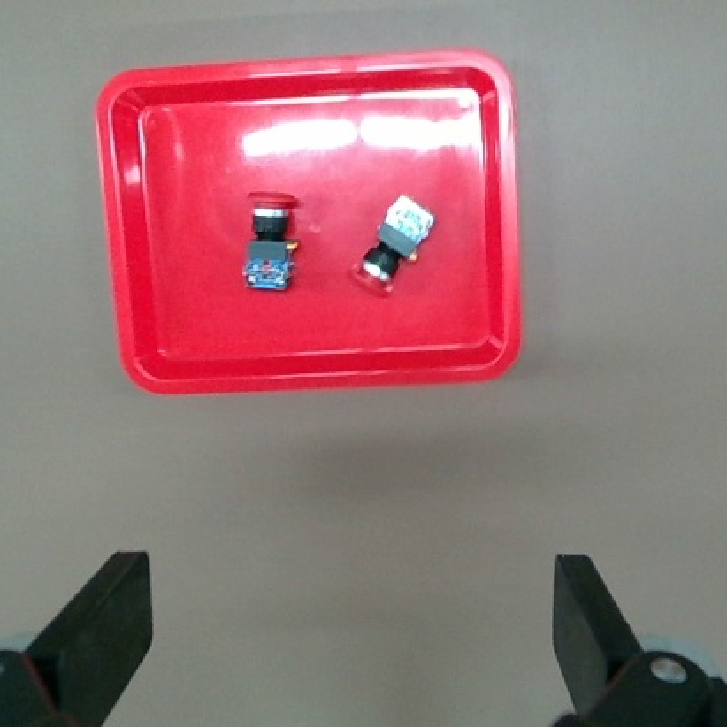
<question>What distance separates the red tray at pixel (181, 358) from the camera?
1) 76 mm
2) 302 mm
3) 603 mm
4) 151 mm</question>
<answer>3) 603 mm</answer>
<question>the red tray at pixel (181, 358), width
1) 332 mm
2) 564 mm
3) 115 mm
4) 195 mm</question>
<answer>1) 332 mm</answer>
